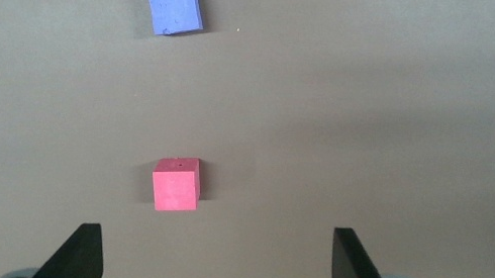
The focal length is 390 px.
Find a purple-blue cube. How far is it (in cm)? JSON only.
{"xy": [174, 10], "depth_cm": 51.6}
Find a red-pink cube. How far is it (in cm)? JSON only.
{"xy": [176, 184], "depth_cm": 56.1}
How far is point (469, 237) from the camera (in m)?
0.64
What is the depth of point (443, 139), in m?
0.61
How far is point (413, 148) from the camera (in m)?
0.61
